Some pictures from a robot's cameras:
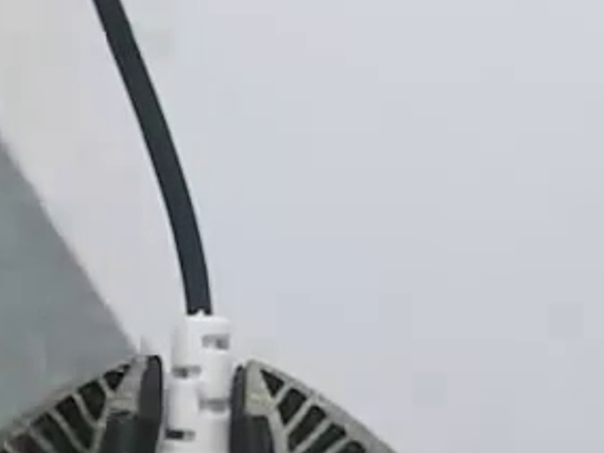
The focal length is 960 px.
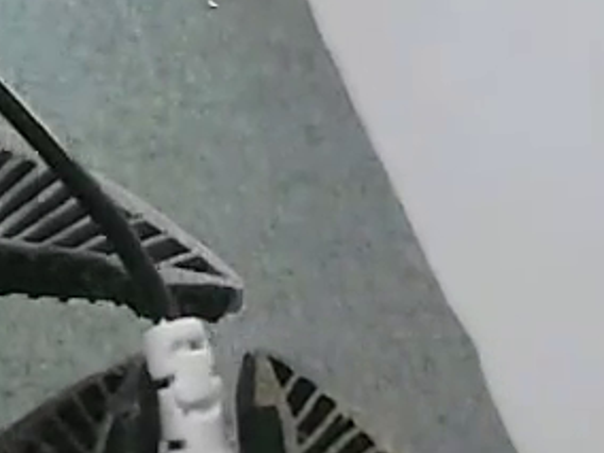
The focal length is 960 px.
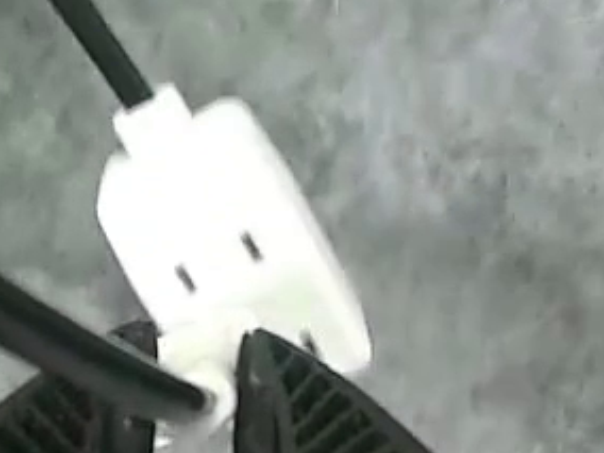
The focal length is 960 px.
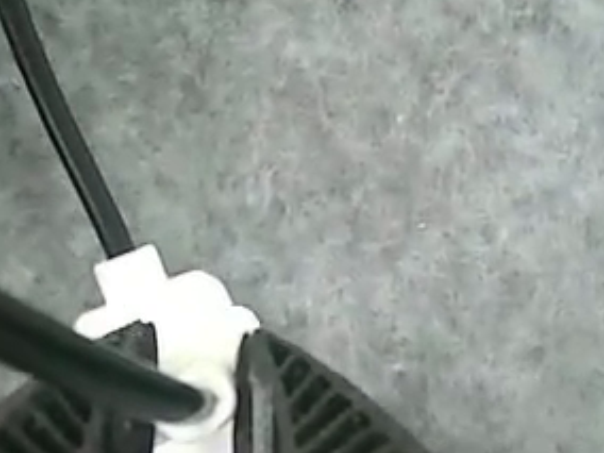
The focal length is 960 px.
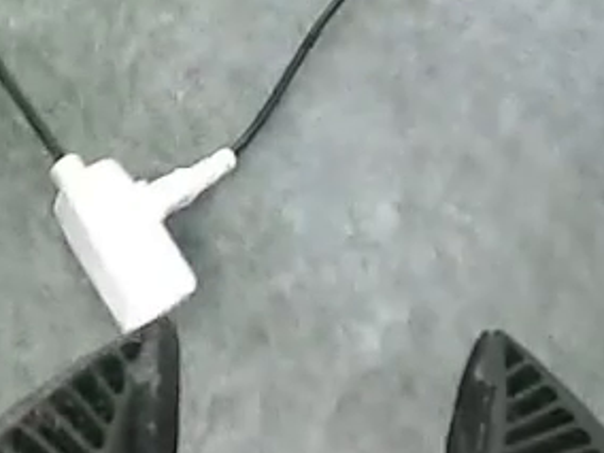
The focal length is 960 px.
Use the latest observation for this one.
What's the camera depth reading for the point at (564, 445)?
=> Roughly 4.3 in from the viewpoint.
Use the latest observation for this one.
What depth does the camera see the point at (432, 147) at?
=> Estimated at 13.7 in.
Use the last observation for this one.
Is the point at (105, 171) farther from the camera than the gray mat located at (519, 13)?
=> no
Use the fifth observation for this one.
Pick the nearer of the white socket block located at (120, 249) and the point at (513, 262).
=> It looks like the white socket block located at (120, 249) is nearer.
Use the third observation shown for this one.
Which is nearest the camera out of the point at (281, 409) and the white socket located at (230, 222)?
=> That's the point at (281, 409).
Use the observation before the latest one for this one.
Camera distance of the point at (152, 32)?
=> The depth is 7.5 in.
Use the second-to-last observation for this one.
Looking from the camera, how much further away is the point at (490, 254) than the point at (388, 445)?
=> 3.7 in.
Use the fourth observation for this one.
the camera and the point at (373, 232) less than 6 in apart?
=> no
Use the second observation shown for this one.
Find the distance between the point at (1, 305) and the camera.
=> Somewhere near 18.7 in.
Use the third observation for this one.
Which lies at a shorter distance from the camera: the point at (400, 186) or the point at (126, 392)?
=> Going with the point at (126, 392).
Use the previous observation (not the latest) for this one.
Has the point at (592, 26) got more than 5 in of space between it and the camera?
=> yes
